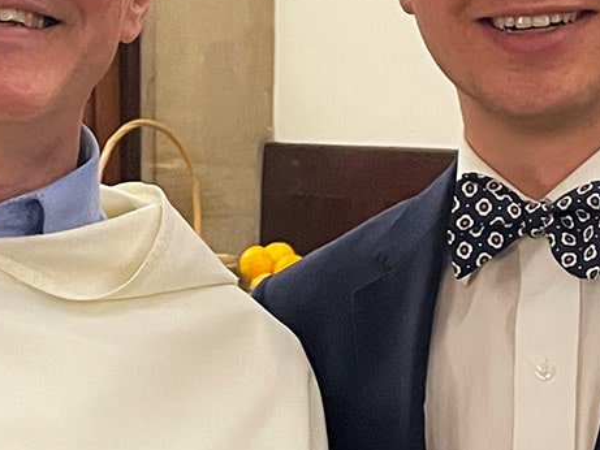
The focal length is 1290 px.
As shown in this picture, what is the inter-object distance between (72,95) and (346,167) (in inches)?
112

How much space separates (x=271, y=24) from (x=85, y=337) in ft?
10.5

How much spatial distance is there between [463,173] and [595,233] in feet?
0.66

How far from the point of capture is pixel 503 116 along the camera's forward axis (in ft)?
4.59

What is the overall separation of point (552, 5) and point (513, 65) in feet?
0.25

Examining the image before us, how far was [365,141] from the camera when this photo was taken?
164 inches

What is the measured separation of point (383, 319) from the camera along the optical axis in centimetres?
155

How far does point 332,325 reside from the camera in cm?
160

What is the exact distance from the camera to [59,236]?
142cm

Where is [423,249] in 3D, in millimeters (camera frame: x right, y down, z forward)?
(147, 28, 1550)

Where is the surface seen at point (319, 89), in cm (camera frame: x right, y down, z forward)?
(6, -46, 433)

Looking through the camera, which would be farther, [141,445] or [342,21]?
[342,21]

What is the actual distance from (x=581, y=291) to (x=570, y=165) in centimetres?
14

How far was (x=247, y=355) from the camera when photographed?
1492 millimetres

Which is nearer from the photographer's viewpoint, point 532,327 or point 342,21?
point 532,327

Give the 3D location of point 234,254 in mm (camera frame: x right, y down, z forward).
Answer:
(-233, 103, 4605)

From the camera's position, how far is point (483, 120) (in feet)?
4.83

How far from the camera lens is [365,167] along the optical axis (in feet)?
13.5

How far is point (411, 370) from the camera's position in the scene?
147 centimetres

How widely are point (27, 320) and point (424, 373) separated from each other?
45 cm
